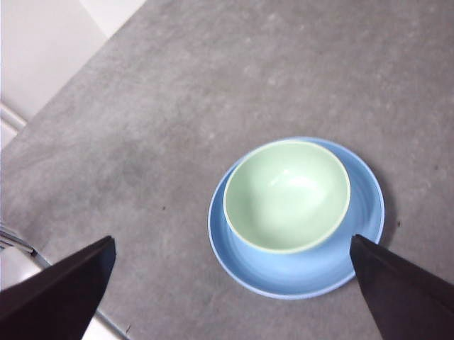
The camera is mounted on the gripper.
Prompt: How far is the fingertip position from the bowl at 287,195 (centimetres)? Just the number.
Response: 28.4

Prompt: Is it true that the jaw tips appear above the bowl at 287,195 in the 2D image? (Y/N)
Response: N

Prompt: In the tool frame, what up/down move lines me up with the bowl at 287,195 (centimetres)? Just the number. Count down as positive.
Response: 10.3

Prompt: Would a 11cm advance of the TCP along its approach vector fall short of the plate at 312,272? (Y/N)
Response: Y

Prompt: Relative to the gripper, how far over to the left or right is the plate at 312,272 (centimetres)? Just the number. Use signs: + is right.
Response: 8.4

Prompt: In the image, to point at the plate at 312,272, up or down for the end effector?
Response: down

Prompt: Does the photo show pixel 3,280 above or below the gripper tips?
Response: below

